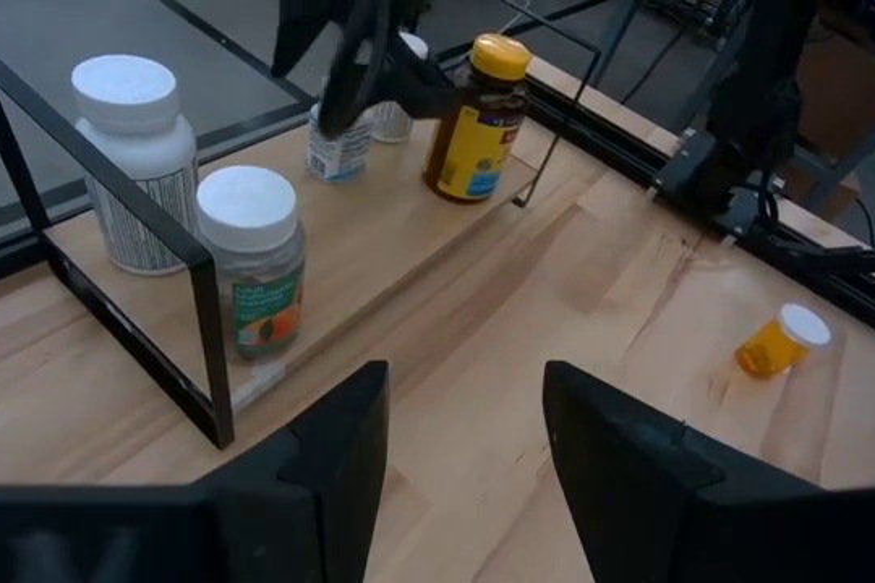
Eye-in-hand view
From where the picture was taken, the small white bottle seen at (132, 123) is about 28 centimetres away.
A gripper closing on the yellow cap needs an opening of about 4 centimetres.
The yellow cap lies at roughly 41 centimetres from the camera.
